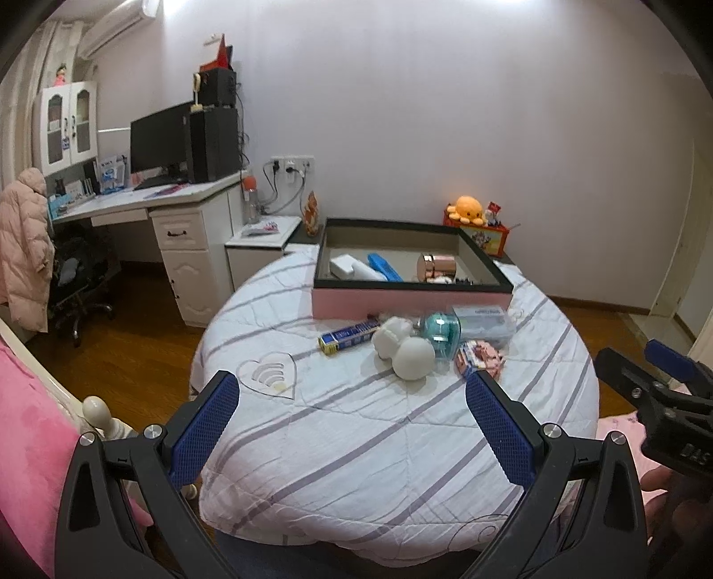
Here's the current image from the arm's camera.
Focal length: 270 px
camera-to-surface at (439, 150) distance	49.2 inches
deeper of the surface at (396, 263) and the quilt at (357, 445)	the surface at (396, 263)
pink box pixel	(400, 303)
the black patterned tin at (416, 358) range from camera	no black patterned tin visible
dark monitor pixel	(157, 140)
